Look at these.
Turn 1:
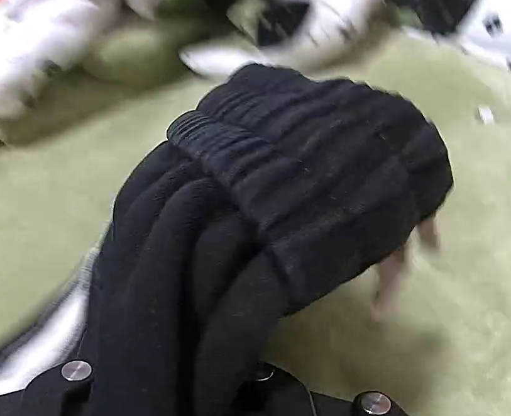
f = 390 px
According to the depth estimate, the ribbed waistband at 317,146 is 3.7in from the camera.
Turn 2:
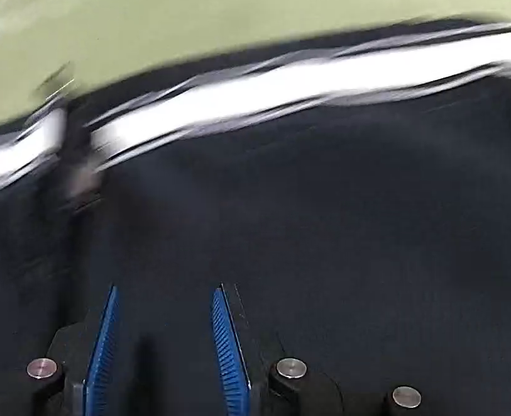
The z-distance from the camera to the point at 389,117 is 7.9in.
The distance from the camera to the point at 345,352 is 5.6in.
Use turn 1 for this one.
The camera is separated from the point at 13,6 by 18.5in.
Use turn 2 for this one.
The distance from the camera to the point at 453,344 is 5.5in.
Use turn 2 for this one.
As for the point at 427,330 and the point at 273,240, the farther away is the point at 273,240.
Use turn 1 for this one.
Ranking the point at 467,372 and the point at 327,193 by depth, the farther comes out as the point at 467,372.
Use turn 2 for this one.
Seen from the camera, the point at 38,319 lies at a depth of 6.4in.
